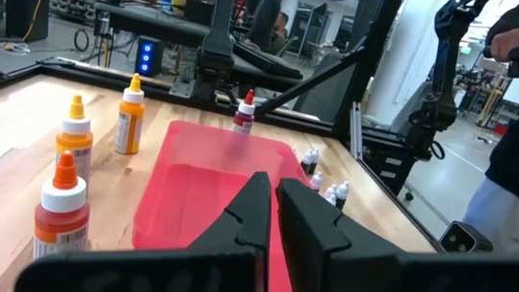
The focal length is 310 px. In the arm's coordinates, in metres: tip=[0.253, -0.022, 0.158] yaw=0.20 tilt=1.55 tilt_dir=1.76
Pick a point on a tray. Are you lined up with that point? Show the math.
Tray: pixel (199, 196)
Going straight down, the gripper lands: below the picture
Error right in the picture ≈ -0.030 m
Error up in the picture ≈ 0.255 m
Picture right, in the arm's axes = (cos(yaw), sin(yaw)) = (cos(0.20), sin(0.20)) = (0.980, 0.199)
Picture up, in the arm's axes = (-sin(yaw), cos(yaw)) = (-0.199, 0.980)
Move = error right × picture right + error up × picture up = -0.030 × (0.980, 0.199) + 0.255 × (-0.199, 0.980) = (-0.080, 0.244) m
Target = tip + move = (0.253, -0.022) + (-0.080, 0.244) = (0.173, 0.222) m
Length of the move = √((-0.080)² + 0.244²) = 0.257 m
Lined up (within 0.02 m)? 0.257 ≥ 0.02, so no
